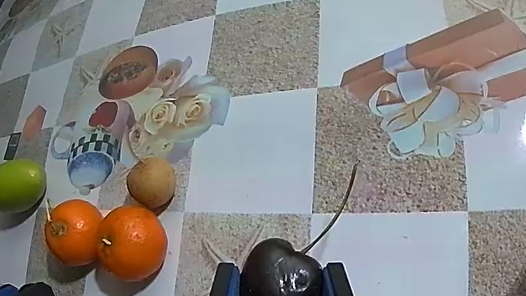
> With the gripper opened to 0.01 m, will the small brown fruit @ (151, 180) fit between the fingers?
no
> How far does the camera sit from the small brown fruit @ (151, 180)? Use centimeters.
18.4 cm
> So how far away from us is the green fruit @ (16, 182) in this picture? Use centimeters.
21.8 cm
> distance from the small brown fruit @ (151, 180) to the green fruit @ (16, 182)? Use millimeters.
116 mm
